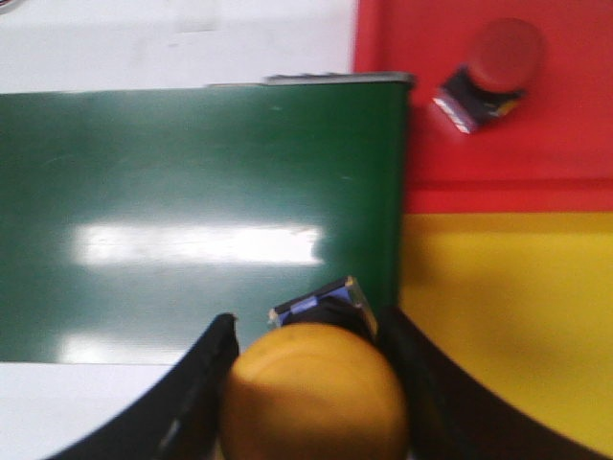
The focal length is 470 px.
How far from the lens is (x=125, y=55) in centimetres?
33.9

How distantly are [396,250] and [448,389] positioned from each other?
164 millimetres

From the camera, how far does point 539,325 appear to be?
11.45 inches

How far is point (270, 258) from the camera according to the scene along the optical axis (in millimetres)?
246

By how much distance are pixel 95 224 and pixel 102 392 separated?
136 mm

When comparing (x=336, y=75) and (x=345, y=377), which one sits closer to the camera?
(x=345, y=377)

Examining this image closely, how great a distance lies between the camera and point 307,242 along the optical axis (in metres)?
0.245

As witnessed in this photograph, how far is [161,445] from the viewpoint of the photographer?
0.065m

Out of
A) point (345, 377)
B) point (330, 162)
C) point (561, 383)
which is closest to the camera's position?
point (345, 377)

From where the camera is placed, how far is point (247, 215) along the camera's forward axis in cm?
24.9

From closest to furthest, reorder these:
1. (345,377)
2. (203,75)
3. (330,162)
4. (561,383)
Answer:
(345,377)
(330,162)
(561,383)
(203,75)

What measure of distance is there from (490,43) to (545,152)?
9.8 centimetres

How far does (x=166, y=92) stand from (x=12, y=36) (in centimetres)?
18.3

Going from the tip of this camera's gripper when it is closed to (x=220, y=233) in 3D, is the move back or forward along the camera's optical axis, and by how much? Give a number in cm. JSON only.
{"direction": "forward", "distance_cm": 13.3}

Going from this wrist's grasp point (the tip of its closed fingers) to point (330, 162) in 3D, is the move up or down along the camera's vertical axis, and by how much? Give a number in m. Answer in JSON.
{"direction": "up", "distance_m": 0.062}

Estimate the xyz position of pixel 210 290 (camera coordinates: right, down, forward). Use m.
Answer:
(-0.053, 0.037, 0.248)

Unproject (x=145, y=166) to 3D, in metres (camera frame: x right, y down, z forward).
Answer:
(-0.090, -0.029, 0.256)

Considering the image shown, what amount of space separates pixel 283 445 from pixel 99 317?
202mm

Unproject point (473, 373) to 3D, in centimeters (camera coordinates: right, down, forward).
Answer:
(10.1, 9.5, 29.3)

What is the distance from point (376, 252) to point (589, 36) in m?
0.210

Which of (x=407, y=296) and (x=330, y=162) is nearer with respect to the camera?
(x=330, y=162)

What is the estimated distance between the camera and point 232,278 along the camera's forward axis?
0.813 ft

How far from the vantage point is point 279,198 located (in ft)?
0.814

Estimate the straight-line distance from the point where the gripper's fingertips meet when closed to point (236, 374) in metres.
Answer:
0.030

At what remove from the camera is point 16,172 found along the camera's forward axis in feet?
0.867

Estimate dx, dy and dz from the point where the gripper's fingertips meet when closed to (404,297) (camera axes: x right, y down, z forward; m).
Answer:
(0.060, 0.018, 0.183)
